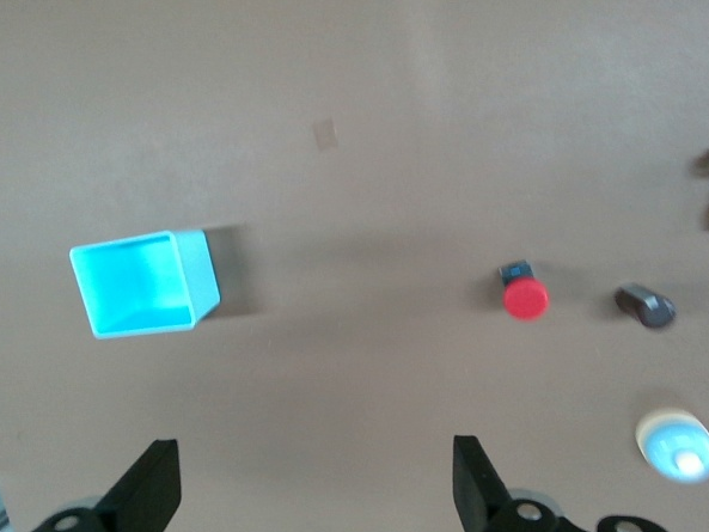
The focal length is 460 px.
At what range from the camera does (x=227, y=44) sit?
496mm

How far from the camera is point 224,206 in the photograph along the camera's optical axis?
0.541 meters

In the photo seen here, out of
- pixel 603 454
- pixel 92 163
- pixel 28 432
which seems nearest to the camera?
pixel 603 454

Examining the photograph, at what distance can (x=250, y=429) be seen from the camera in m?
0.603

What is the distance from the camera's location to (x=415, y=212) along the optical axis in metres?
0.488

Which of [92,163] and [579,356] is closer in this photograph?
[579,356]

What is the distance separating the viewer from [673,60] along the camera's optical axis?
0.404m

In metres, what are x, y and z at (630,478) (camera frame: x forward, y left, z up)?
(0.495, -0.297, -0.229)

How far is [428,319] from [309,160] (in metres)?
0.217

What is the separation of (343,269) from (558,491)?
34.9 cm

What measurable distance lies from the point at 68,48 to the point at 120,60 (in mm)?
72

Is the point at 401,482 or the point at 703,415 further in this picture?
the point at 401,482

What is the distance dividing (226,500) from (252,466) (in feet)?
0.255

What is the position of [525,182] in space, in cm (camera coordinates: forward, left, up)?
(45.6, -16.7, 8.2)

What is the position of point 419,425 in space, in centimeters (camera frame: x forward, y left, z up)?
(54.2, -7.6, -18.7)

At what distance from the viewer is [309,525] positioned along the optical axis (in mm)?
615

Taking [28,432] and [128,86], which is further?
[28,432]

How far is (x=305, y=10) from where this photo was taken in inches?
18.46

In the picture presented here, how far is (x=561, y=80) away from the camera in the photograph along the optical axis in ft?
1.406

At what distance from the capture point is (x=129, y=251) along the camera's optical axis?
1.918 ft

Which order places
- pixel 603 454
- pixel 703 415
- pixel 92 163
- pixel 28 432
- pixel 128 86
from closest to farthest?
pixel 703 415, pixel 603 454, pixel 128 86, pixel 92 163, pixel 28 432

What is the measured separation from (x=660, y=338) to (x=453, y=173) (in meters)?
0.261

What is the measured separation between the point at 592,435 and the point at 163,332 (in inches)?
20.76
